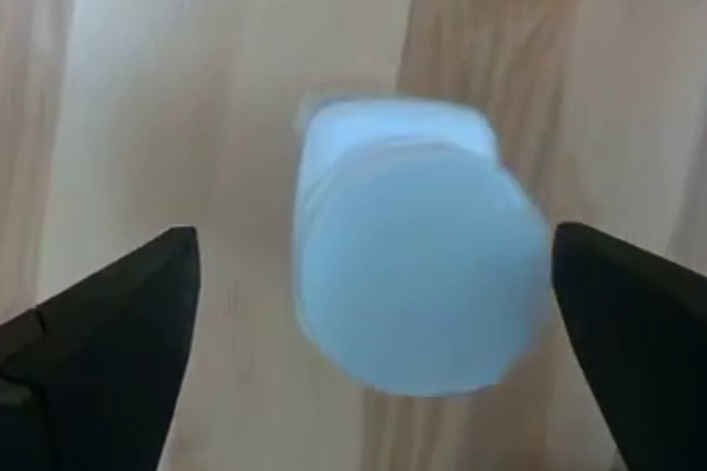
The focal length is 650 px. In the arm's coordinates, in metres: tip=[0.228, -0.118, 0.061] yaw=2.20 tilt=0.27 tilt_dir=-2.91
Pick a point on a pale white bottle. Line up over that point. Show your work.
Pale white bottle: pixel (419, 225)
Where the gripper would land: (376, 257)
Offset right in the picture ≈ 0.004 m
Offset up in the picture ≈ 0.008 m
Picture right, in the arm's axes = (cos(yaw), sin(yaw)) = (cos(2.20), sin(2.20)) = (-0.589, 0.808)
Picture up, in the arm's axes = (-sin(yaw), cos(yaw)) = (-0.808, -0.589)
Move = offset right × picture right + offset up × picture up = 0.004 × (-0.589, 0.808) + 0.008 × (-0.808, -0.589) = (-0.009, -0.001) m
New position = tip + move = (0.228, -0.118) + (-0.009, -0.001) = (0.219, -0.119) m
Distance to move = √((-0.009)² + (-0.001)²) = 0.009 m
Already lined up (within 0.02 m)? 0.009 < 0.02, so yes
